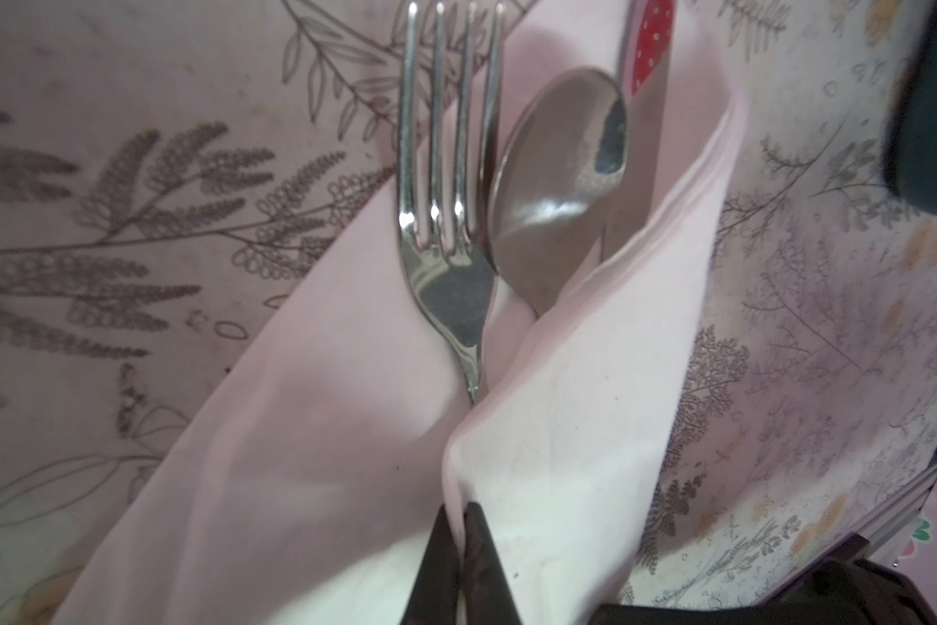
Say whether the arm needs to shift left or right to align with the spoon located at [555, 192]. right
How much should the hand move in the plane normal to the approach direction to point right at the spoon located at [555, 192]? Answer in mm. It's 22 millimeters to the right and 72 millimeters up.
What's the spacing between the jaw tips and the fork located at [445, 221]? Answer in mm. 70 millimeters from the fingertips.
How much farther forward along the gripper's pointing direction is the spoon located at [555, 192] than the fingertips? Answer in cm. 2.5 centimeters along the approach axis.
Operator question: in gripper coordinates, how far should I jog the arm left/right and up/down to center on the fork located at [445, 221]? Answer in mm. The sideways and vertical offset from the gripper's axis to the fork located at [445, 221] is 3 millimeters to the left and 68 millimeters up.
